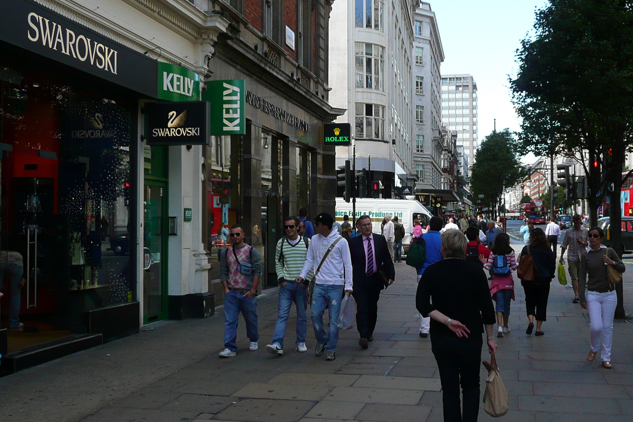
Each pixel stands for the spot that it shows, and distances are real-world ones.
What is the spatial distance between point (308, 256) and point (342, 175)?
14.8 meters

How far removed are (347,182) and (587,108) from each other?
7.90m

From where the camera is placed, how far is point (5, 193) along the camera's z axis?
30.2 feet

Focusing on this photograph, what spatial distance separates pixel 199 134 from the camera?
12033 mm

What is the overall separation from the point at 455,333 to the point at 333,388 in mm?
2688

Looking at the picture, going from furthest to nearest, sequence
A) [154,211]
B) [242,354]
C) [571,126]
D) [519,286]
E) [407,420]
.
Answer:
1. [519,286]
2. [571,126]
3. [154,211]
4. [242,354]
5. [407,420]

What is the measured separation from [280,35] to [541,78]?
7183mm

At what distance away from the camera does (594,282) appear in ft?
29.3

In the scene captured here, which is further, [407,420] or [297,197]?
[297,197]

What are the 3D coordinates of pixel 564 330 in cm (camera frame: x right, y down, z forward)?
(396, 192, 1196)

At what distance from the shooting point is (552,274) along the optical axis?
11.3 m

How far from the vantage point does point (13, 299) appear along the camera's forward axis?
31.6 feet

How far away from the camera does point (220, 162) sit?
15.3m

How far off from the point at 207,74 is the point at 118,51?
3566 mm

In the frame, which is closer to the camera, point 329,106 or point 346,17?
point 329,106

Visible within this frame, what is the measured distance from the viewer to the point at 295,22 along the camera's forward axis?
2080cm

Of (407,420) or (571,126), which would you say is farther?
(571,126)

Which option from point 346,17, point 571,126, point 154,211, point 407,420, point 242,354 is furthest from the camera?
point 346,17

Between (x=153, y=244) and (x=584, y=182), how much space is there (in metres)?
9.78

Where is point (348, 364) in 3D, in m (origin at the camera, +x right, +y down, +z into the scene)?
(0.39, 1.86, 9.31)

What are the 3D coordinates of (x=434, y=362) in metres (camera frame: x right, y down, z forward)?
(1.44, 1.85, 9.25)

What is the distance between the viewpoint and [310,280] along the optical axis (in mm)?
10351

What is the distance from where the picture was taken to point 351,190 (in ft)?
68.8
